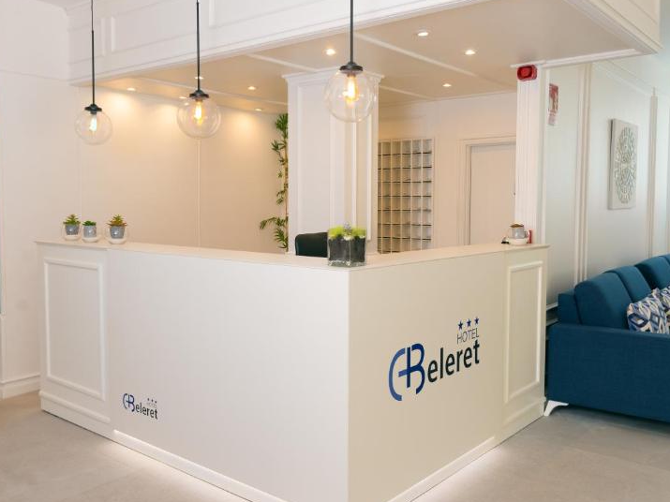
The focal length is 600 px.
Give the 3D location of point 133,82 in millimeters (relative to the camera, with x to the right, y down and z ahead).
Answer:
(-1700, -1423, 5100)

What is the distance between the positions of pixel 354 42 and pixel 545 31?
114 centimetres

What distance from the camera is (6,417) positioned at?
4.19m

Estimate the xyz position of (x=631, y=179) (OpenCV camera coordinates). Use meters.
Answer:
(3.07, -0.74, 6.14)

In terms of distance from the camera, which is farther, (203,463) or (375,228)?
(375,228)

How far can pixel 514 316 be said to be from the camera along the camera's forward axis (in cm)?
371

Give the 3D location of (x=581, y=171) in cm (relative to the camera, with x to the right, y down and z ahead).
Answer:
(205, -66, 495)

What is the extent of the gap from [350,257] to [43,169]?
330 centimetres

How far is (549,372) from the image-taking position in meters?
4.14

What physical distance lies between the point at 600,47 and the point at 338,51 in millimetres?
1688

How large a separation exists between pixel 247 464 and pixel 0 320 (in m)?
2.73

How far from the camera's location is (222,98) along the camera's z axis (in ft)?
19.6

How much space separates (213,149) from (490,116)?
2834 mm

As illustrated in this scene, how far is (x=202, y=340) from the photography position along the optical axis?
10.2 ft

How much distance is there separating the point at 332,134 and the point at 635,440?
3132mm

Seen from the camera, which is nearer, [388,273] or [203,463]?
[388,273]

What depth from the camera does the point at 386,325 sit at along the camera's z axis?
8.89 feet

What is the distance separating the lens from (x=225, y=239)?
21.2 ft

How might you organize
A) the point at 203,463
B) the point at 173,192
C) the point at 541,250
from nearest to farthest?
1. the point at 203,463
2. the point at 541,250
3. the point at 173,192

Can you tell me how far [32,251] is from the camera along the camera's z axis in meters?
4.77

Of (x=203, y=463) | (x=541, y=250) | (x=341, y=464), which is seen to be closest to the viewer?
(x=341, y=464)

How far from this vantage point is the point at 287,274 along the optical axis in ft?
8.94

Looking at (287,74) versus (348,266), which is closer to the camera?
(348,266)
